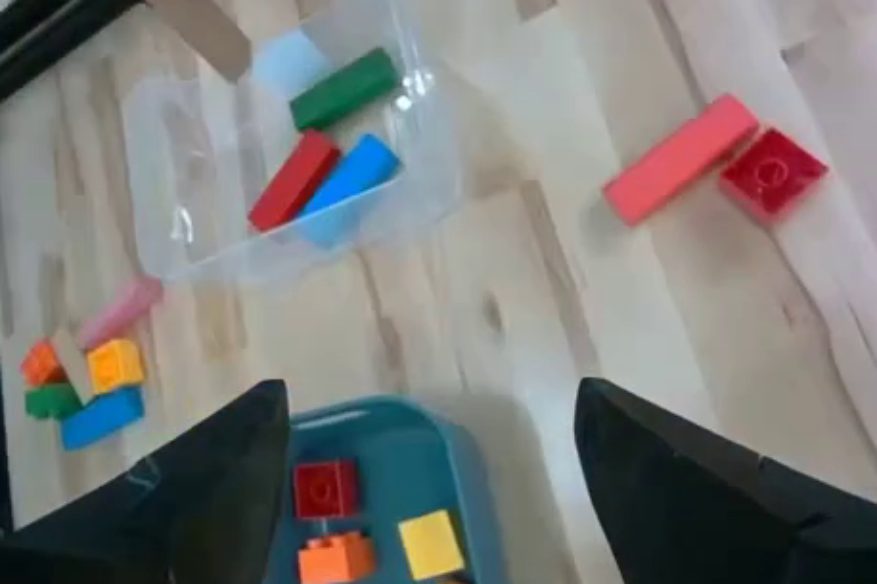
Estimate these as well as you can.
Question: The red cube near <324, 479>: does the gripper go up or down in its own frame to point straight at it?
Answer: down

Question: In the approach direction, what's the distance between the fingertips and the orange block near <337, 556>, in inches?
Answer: about 7.0 inches

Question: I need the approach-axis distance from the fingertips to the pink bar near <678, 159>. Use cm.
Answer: about 22.2 centimeters

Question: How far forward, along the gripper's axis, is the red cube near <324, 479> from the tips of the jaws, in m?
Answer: about 0.213 meters

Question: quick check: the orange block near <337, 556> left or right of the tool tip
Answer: left

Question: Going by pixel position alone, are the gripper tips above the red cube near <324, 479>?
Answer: yes

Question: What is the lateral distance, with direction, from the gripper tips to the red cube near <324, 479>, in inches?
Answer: left: 1.9 inches

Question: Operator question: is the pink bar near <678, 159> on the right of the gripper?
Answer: yes

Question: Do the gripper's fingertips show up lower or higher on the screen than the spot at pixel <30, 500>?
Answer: higher

